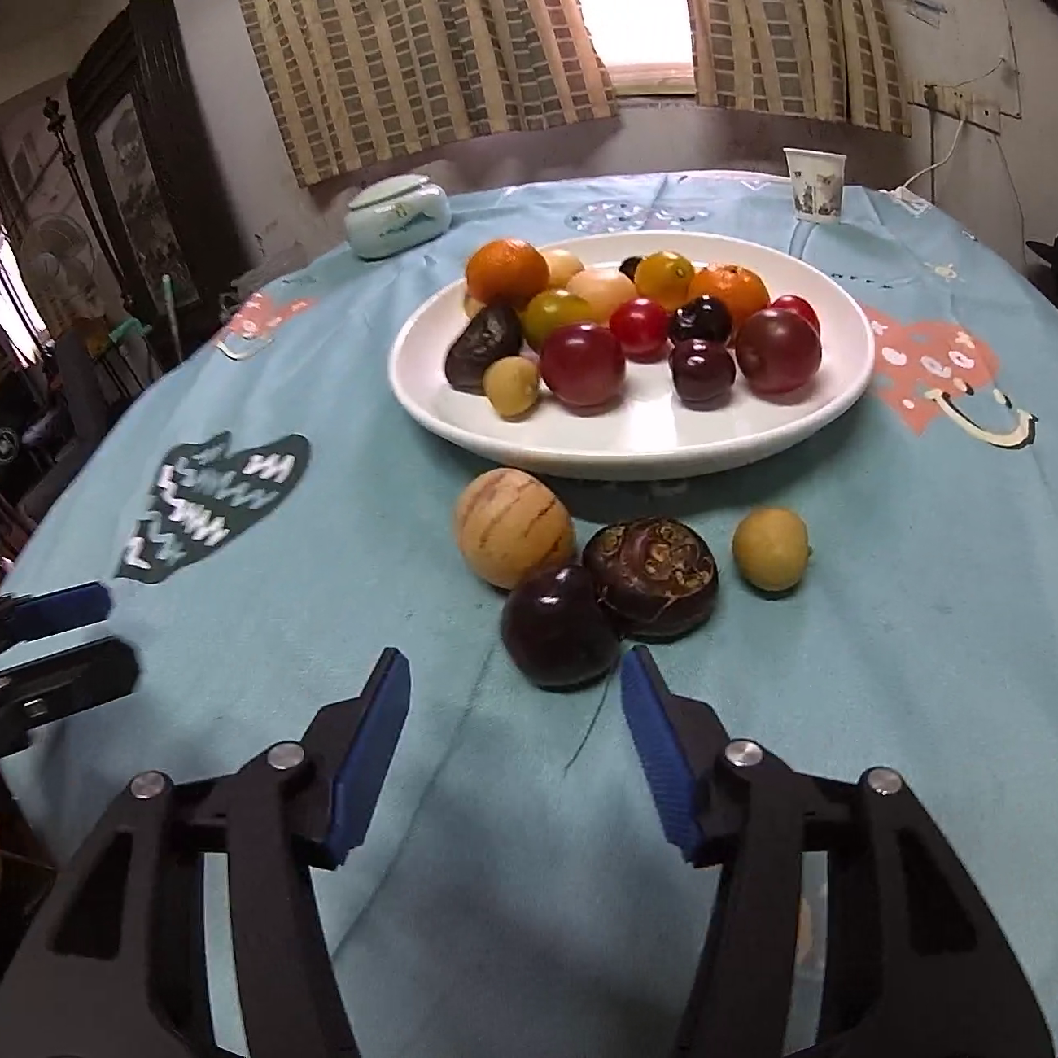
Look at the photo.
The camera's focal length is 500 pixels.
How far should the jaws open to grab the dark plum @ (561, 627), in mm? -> 29 mm, roughly.
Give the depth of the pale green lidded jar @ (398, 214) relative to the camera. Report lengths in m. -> Approximately 0.489 m.
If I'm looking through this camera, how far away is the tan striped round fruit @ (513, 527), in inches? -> Maybe 5.9 in.
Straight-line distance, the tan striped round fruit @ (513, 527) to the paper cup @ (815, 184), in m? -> Best guess: 0.519 m.
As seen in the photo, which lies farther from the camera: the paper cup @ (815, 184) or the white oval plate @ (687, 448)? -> Farther: the paper cup
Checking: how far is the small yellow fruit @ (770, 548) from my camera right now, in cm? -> Estimated at 14.1 cm.
